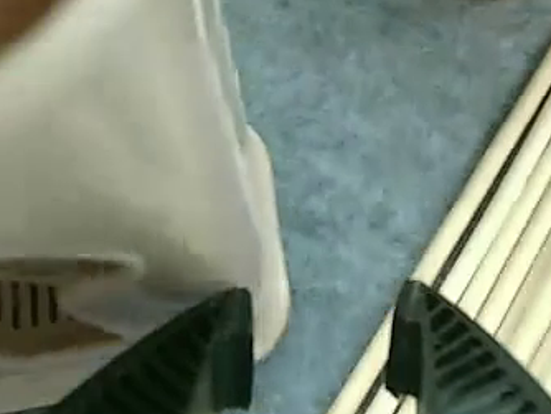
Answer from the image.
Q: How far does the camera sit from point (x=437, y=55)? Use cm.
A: 22.6 cm
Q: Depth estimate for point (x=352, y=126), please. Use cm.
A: 22.0 cm
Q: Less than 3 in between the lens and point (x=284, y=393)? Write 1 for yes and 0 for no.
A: 0
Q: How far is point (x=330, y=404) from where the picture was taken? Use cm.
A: 19.3 cm
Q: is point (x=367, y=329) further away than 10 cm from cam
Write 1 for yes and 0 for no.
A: 1
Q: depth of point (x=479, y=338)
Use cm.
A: 11.4 cm
